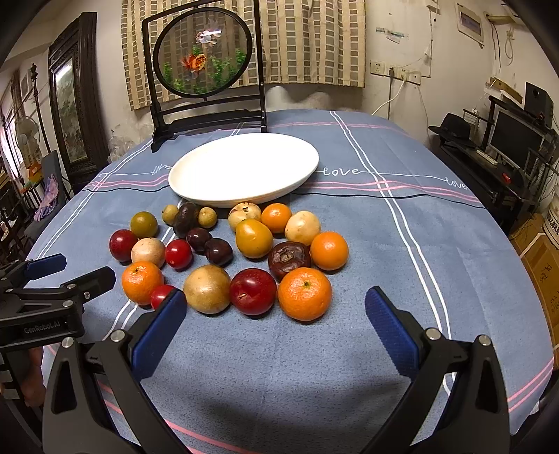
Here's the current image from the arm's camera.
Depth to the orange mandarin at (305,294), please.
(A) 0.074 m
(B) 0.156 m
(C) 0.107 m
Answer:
(B) 0.156 m
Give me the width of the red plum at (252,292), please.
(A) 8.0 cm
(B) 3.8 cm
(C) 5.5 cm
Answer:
(B) 3.8 cm
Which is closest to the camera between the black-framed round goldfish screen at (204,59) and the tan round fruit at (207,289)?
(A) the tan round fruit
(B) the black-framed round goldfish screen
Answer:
(A) the tan round fruit
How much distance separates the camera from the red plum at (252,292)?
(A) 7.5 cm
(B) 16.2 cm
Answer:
(B) 16.2 cm
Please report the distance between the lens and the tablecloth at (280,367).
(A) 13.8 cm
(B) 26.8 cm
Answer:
(A) 13.8 cm
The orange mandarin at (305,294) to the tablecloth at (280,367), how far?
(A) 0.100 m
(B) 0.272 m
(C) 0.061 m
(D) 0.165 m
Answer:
(C) 0.061 m
